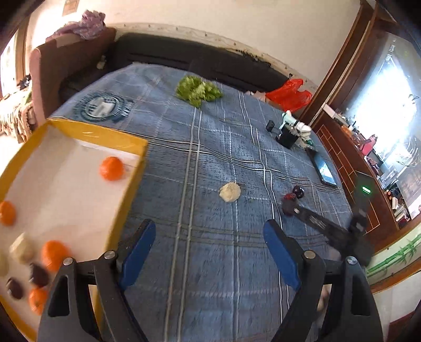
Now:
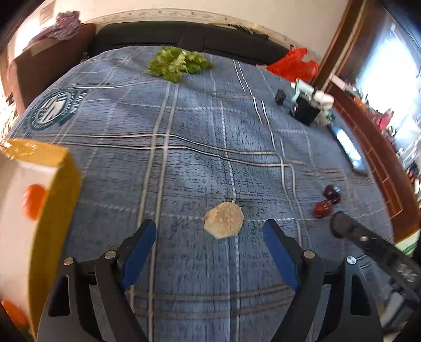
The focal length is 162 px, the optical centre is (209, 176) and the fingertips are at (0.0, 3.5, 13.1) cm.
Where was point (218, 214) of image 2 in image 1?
[227, 187]
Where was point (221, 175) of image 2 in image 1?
[229, 170]
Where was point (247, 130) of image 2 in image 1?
[244, 147]
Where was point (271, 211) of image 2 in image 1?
[255, 193]
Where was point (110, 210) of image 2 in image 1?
[166, 180]
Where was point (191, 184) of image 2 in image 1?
[212, 173]
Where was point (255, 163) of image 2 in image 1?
[248, 167]
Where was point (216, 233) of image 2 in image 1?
[226, 197]
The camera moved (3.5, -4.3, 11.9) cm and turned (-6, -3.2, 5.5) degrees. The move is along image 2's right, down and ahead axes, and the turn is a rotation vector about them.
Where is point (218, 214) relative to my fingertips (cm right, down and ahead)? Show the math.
Match in image 1: (227, 187)
Lens distortion: small
With the camera's turn undone = (227, 187) rotated by (6, 3.2, -5.5) degrees = (236, 168)
Disparity in y = 168 - 214 = -46 px
Pixels from centre = 168 - 176 = -8 px
Depth = (focal length · move down - pixels from centre · move ahead) / disparity = (162 · (-4.3) - (-8) · 11.9) / (-46) = (-696.6 - (-95.2)) / (-46) = -601.4 / (-46) = 13.1 cm
Right of the camera = (x - centre x) · depth / focal length = (218 - 209) · 13.1 / 162 = 0.7 cm
Down from the camera = (y - centre y) · depth / focal length = (214 - 176) · 13.1 / 162 = 3.1 cm
Offset = (right, down, depth) - fingertips = (0.7, 3.1, 13.1) - (0.0, 3.5, 13.1) = (0.7, -0.4, 0.0) cm
Would closing now pinch that exact spot? yes
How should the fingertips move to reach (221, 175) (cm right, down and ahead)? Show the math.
Match in image 1: (229, 170)
Lens distortion: small
With the camera's turn undone = (229, 170) rotated by (6, 3.2, -5.5) degrees = (237, 150)
Disparity in y = 150 - 175 = -25 px
Pixels from centre = 150 - 176 = -26 px
Depth = (focal length · move down - pixels from centre · move ahead) / disparity = (162 · (-4.3) - (-26) · 11.9) / (-25) = (-696.6 - (-309.4)) / (-25) = -387.2 / (-25) = 15.5 cm
Right of the camera = (x - centre x) · depth / focal length = (221 - 209) · 15.5 / 162 = 1.1 cm
Down from the camera = (y - centre y) · depth / focal length = (175 - 176) · 15.5 / 162 = -0.1 cm
Offset = (right, down, depth) - fingertips = (1.1, -0.1, 15.5) - (0.0, 3.5, 13.1) = (1.1, -3.6, 2.4) cm
Would closing now pinch that exact spot? no
